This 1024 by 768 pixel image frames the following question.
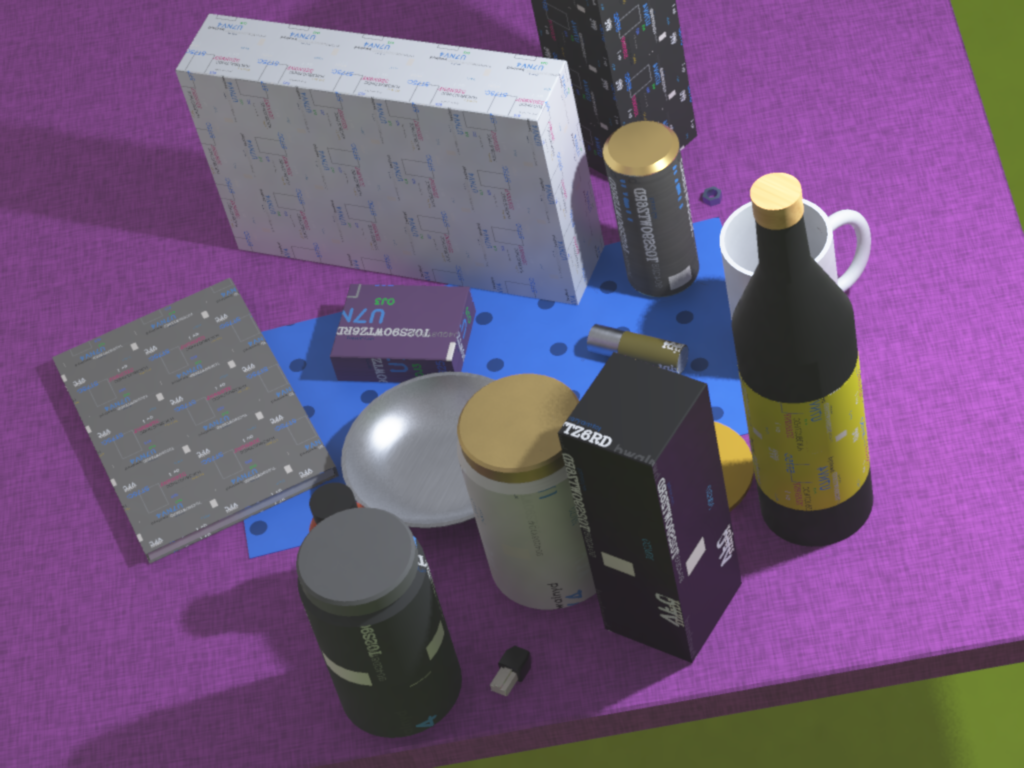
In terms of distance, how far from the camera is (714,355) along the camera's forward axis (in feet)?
6.30

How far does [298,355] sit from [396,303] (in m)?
0.09

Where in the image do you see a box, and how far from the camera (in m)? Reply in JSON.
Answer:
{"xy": [396, 155], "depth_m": 1.910}

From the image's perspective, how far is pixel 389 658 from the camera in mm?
1683

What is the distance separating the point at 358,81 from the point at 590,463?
390 mm

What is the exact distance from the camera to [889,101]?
2.05m

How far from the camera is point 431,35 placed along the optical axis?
218.7 centimetres

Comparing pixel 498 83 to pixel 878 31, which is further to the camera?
pixel 878 31

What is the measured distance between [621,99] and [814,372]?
1.237 feet

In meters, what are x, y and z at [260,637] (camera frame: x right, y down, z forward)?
(-0.169, 0.171, 1.826)

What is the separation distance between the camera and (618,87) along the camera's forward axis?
1.96 meters

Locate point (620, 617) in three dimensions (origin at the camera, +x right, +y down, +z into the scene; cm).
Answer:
(7.0, 15.1, 176.0)

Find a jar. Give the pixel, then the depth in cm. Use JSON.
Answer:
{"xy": [524, 490], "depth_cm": 170.0}

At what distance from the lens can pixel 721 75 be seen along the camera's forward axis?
2.10 metres

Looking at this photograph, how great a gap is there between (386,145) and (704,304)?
10.08 inches

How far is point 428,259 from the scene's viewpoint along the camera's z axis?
1.99 meters

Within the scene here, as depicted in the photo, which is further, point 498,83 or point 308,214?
point 308,214

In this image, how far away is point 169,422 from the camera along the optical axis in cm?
194.8
